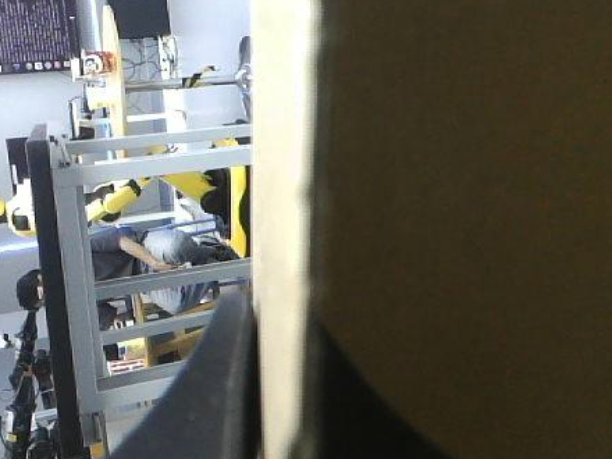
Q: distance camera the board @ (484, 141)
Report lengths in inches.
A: 3.5 inches
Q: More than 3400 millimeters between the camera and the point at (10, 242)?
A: yes
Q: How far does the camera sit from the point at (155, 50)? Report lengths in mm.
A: 4299 millimeters
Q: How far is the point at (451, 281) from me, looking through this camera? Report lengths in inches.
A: 3.8 inches
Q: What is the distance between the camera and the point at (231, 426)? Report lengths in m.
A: 0.079 meters
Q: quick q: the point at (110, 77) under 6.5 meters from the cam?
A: yes
